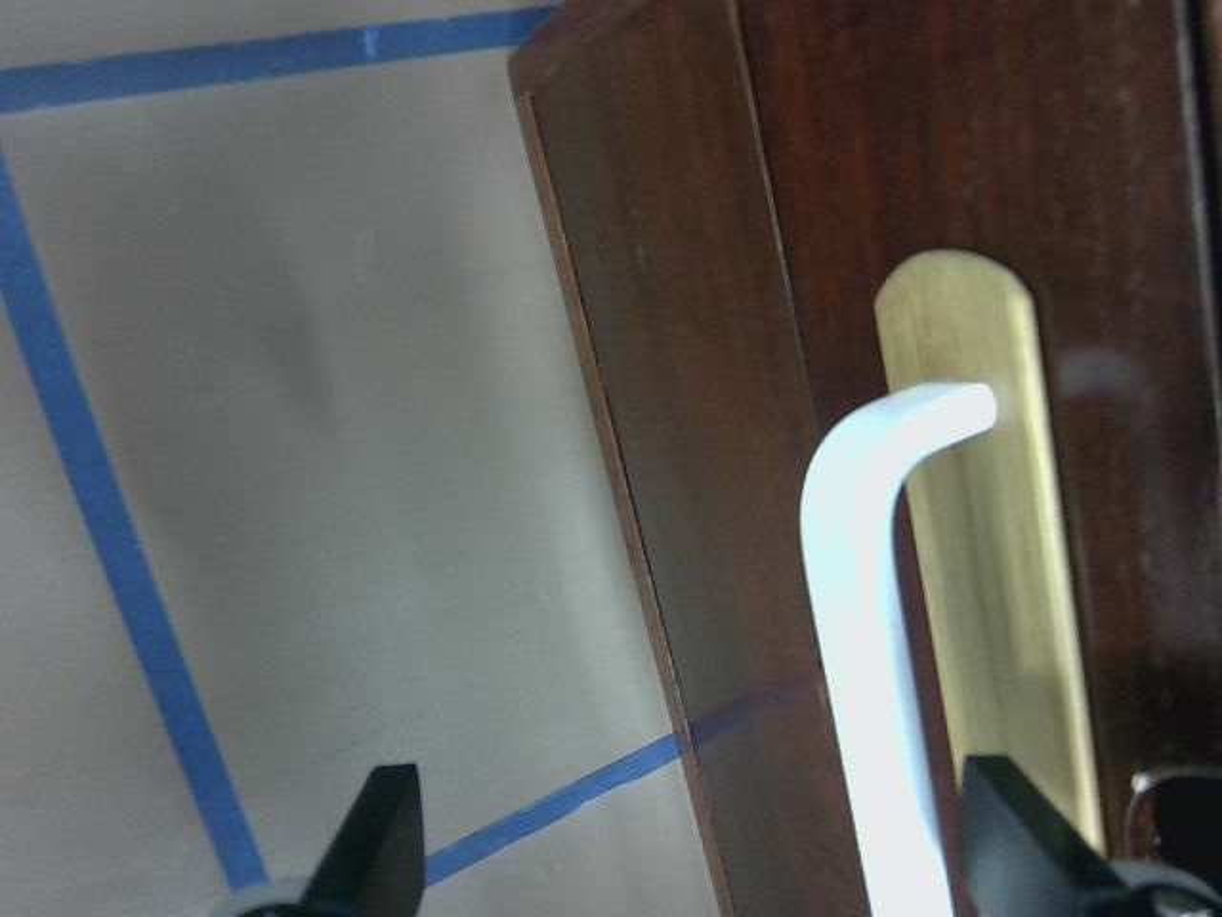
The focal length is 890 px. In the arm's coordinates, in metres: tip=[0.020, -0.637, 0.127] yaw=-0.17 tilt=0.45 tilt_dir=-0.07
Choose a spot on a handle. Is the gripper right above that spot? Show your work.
Handle: pixel (860, 633)
Spot straight below the gripper: (479, 622)
Gap right in the picture ≈ 0.012 m
Gap up in the picture ≈ 0.033 m
Picture right, in the arm's axes = (cos(yaw), sin(yaw)) = (cos(-0.17), sin(-0.17)) = (0.986, -0.169)
Picture up, in the arm's axes = (-sin(yaw), cos(yaw)) = (0.169, 0.986)
Move = gap right · picture right + gap up · picture up = 0.012 · (0.986, -0.169) + 0.033 · (0.169, 0.986) = (0.017, 0.031) m
Goal = tip + move = (0.020, -0.637) + (0.017, 0.031) = (0.037, -0.606) m
Length of the move = √(0.017² + 0.031²) = 0.035 m
Lined up (within 0.02 m)? 0.035 ≥ 0.02, so no
